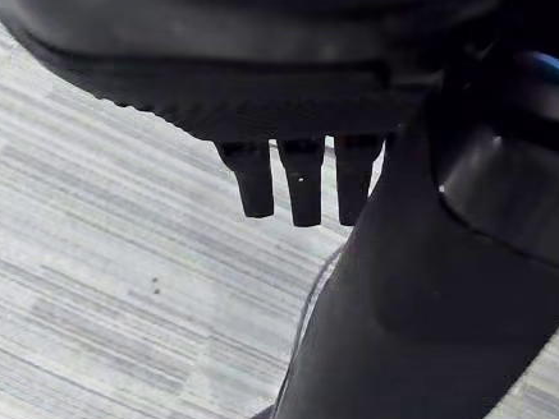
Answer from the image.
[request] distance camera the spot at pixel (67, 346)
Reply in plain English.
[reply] Roughly 0.587 meters.
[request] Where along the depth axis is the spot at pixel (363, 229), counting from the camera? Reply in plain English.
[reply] Roughly 0.068 meters.
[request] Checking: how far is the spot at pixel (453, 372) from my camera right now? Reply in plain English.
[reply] I'd say 0.063 meters.
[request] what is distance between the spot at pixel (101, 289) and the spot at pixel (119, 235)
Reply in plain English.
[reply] Roughly 0.084 meters.
